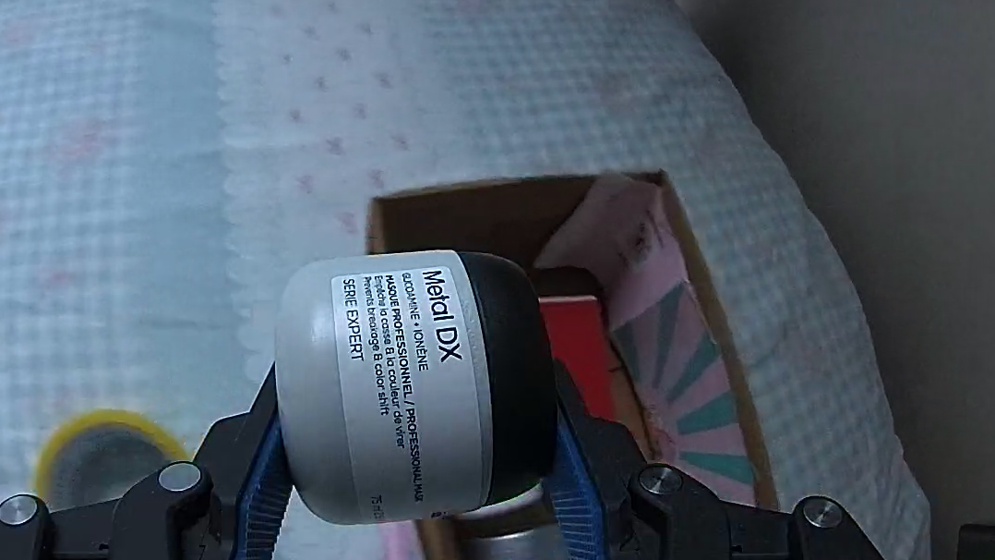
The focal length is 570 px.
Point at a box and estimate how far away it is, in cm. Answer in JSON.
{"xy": [718, 310], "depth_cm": 26.5}
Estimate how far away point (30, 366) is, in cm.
28.0
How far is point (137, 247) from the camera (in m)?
0.331
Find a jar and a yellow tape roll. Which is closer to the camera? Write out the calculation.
Jar: at (413, 383), depth: about 8.7 cm
Yellow tape roll: at (104, 448), depth: about 26.7 cm
Comparison: 8.7 < 26.7
Closer: jar
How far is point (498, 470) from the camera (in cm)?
9.1
